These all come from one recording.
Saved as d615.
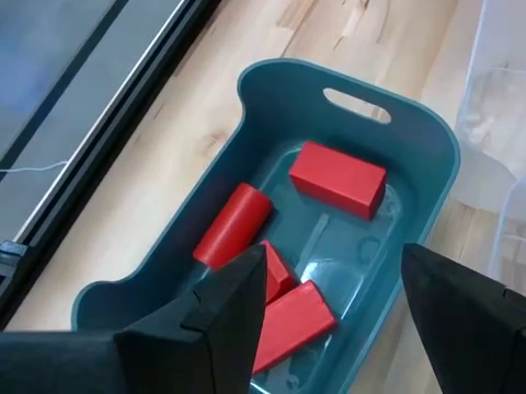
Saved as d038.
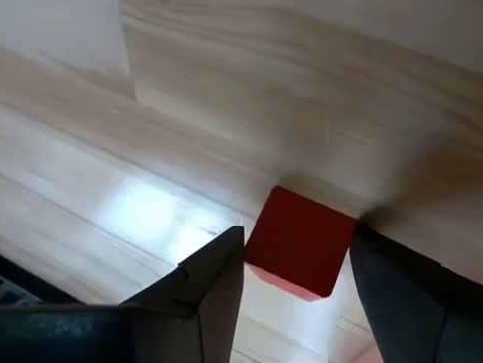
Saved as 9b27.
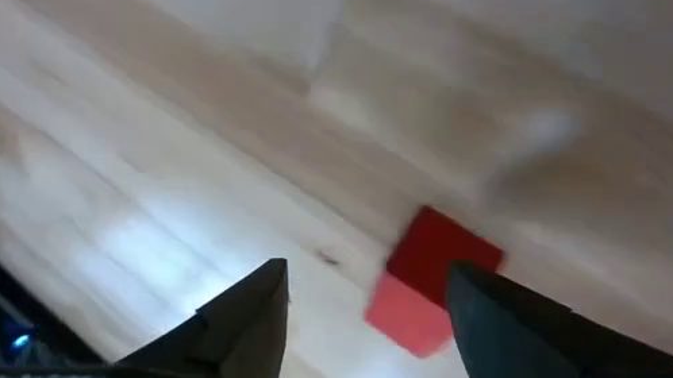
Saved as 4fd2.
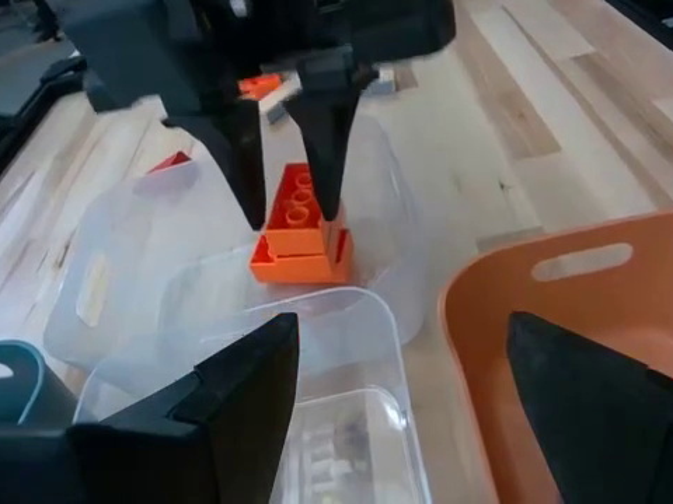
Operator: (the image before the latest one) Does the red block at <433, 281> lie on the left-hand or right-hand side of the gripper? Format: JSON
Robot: {"value": "right"}
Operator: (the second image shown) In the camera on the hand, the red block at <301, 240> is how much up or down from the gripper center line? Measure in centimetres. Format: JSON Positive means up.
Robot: {"up_cm": 0.7}
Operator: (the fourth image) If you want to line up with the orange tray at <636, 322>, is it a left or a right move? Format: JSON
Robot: {"value": "right"}
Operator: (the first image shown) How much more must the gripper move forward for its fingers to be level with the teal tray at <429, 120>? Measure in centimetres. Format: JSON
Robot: {"value_cm": 10.1}
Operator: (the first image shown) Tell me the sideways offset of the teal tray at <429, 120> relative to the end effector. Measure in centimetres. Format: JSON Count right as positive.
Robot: {"right_cm": 5.9}
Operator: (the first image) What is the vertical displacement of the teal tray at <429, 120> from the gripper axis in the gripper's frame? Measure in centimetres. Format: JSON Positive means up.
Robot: {"up_cm": 3.0}
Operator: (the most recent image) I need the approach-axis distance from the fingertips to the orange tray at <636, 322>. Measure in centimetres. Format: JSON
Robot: {"value_cm": 11.2}
